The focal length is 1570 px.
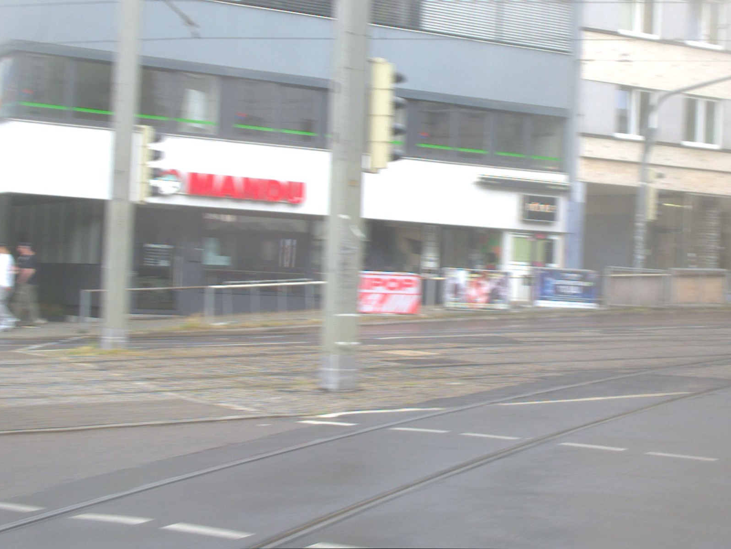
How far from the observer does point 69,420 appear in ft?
43.5

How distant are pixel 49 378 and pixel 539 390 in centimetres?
569

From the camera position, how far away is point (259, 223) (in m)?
37.6

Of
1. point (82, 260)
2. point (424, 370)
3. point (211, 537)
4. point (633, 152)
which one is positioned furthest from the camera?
point (82, 260)

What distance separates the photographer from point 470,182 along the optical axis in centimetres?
3898

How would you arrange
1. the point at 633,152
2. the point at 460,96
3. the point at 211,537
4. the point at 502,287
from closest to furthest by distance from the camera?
the point at 211,537 → the point at 502,287 → the point at 460,96 → the point at 633,152

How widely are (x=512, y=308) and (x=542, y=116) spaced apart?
6567mm

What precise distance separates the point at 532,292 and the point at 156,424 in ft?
78.2

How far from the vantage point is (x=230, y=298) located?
37149 mm

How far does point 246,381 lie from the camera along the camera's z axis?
1725 cm

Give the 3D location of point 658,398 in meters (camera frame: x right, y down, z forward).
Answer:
(2.90, 1.22, 15.51)

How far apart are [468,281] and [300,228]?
203 inches

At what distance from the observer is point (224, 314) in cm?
3284

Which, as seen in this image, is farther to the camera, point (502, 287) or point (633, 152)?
point (633, 152)

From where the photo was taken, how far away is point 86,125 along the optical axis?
3371 centimetres

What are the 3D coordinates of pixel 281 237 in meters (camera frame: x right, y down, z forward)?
(-2.04, -0.88, 37.75)

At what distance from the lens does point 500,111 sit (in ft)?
130

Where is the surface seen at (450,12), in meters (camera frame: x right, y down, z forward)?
(2.10, -6.42, 38.63)

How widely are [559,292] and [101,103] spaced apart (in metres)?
13.5

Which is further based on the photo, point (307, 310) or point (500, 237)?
point (500, 237)

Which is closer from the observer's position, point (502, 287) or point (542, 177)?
point (502, 287)

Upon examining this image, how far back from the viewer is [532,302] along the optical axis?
36172mm

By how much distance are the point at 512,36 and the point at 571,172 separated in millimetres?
3826
